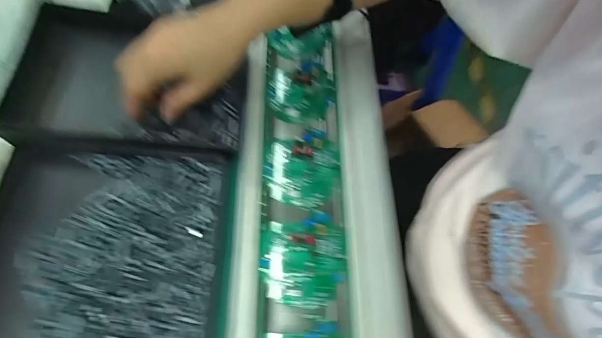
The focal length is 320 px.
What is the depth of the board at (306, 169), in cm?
36.6
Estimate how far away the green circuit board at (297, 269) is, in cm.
32.5
